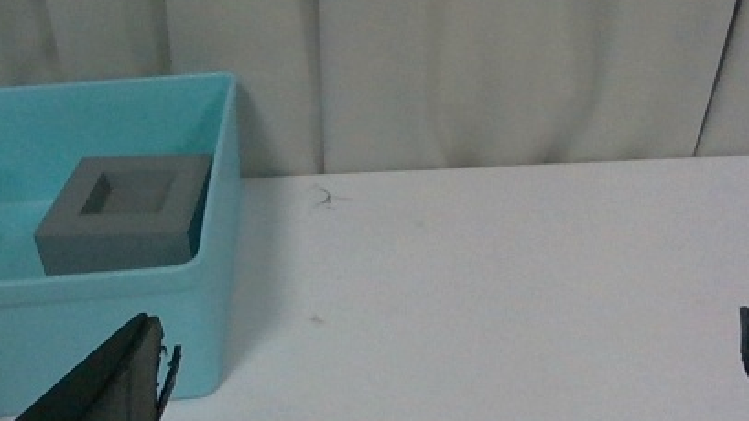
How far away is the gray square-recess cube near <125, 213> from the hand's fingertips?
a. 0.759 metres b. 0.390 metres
b
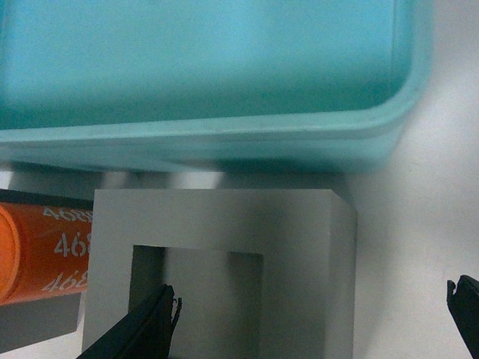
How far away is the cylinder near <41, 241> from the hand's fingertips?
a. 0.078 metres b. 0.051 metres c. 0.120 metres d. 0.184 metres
c
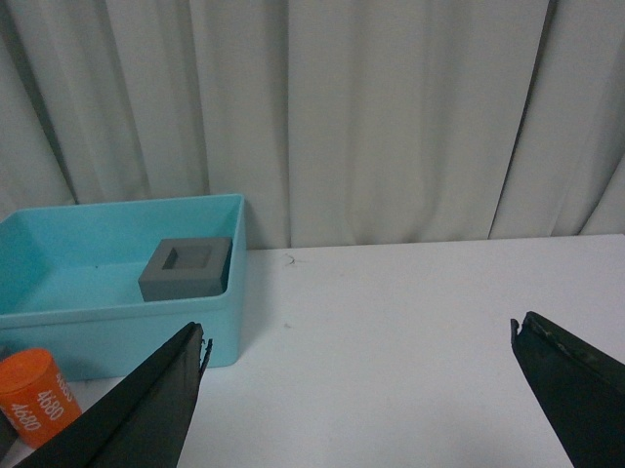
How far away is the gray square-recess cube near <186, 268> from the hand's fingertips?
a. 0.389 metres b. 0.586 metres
a
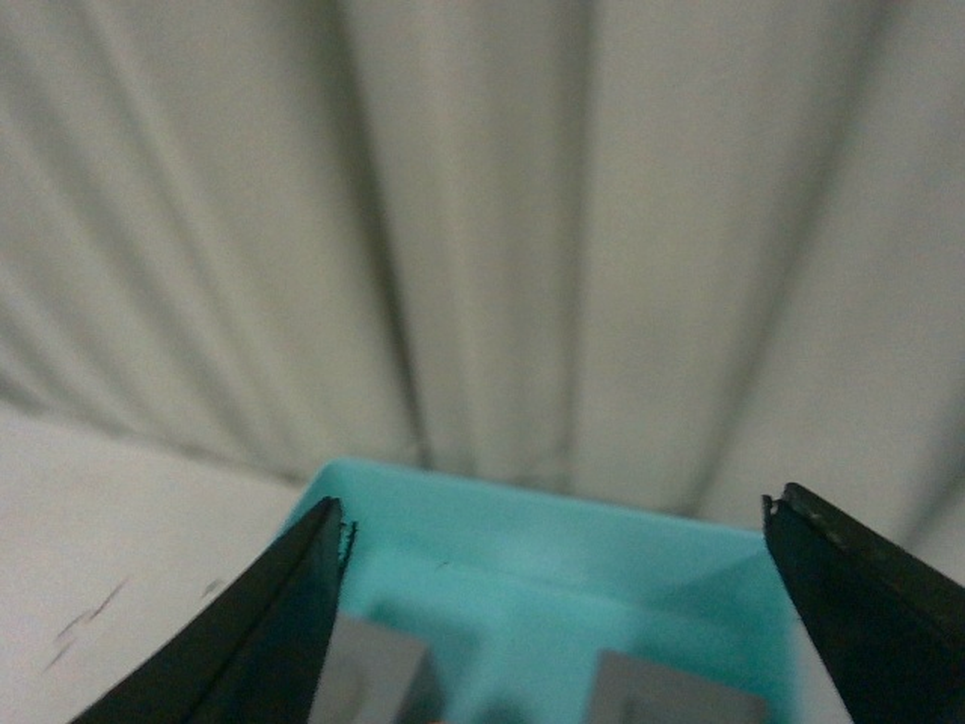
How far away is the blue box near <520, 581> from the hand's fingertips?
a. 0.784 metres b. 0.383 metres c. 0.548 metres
b
